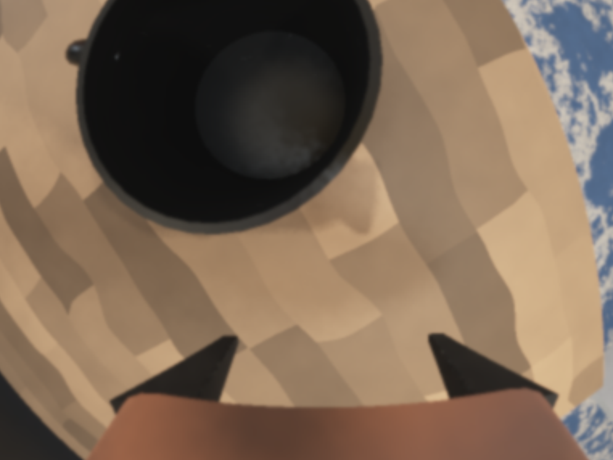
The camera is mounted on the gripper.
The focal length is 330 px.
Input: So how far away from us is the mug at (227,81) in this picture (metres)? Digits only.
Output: 0.16
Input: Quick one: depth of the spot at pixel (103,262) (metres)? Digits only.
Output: 0.19
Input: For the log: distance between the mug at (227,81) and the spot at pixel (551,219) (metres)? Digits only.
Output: 0.21
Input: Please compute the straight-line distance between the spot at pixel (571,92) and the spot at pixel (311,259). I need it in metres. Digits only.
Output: 1.05
